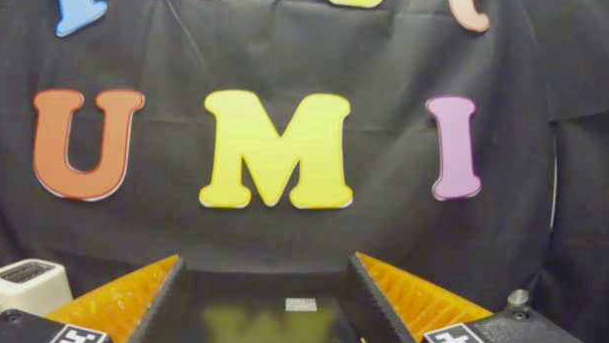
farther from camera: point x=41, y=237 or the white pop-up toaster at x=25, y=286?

point x=41, y=237

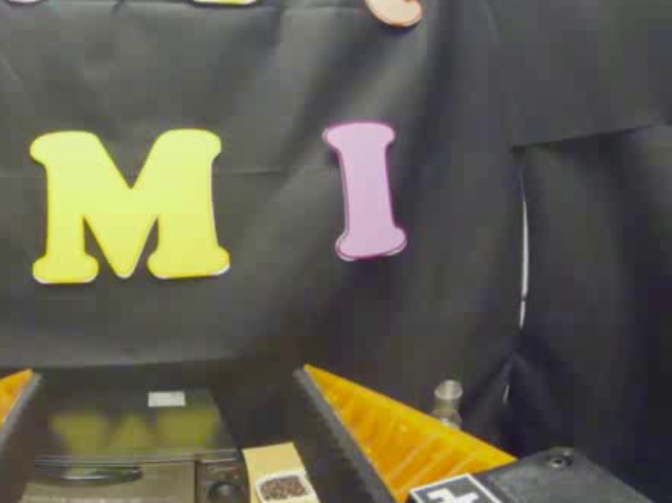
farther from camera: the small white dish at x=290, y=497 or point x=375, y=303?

point x=375, y=303

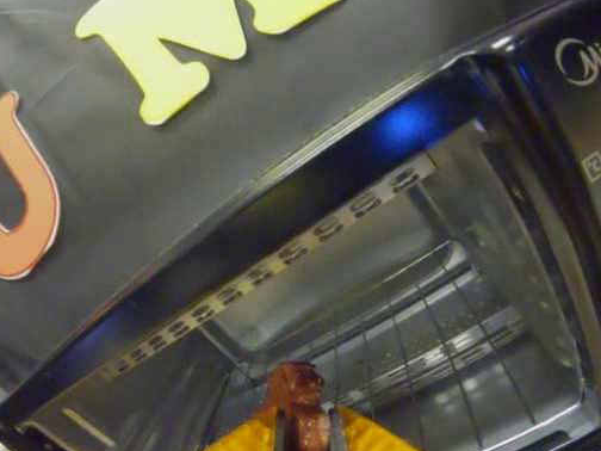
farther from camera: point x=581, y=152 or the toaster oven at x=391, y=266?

the toaster oven at x=391, y=266

